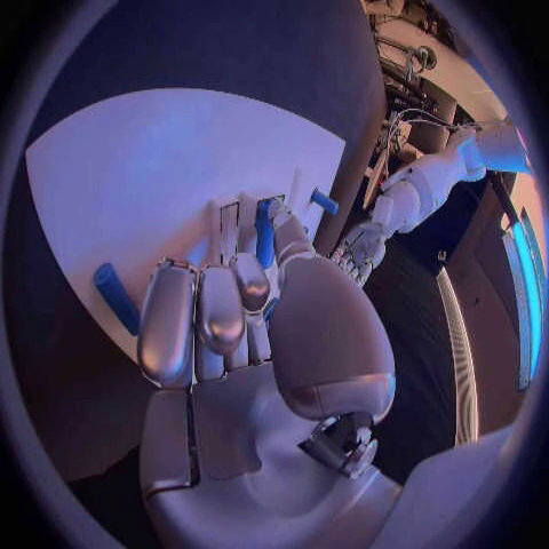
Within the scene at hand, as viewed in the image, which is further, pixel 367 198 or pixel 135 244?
pixel 367 198

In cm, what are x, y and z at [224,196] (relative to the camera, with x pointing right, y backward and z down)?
(-3.9, -12.2, -5.3)

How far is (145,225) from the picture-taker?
3.18 inches

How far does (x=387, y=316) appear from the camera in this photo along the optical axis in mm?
1074

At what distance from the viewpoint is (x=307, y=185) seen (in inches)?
8.41

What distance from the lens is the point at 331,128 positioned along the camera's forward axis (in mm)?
191

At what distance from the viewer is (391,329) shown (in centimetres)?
100.4

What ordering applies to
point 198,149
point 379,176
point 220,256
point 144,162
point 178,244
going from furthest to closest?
point 379,176 > point 220,256 > point 178,244 > point 198,149 > point 144,162

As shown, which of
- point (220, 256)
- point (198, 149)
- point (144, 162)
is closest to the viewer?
point (144, 162)

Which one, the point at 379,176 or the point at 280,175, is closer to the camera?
the point at 280,175

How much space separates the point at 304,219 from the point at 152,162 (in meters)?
0.231

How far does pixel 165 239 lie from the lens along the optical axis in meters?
0.097

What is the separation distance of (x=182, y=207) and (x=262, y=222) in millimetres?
68

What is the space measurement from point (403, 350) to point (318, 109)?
1426mm

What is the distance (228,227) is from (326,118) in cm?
19.1

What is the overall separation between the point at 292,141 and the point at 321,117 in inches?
2.79

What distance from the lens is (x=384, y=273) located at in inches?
56.05

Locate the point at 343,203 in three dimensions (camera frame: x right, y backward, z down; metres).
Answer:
(0.243, -0.467, -0.191)

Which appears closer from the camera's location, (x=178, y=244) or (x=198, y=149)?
(x=198, y=149)

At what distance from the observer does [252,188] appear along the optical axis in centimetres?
14.1

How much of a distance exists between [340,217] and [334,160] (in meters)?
0.301

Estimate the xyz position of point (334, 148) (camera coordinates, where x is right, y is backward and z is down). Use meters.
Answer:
(0.112, -0.227, -0.178)

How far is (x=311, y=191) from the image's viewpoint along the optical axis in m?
0.232
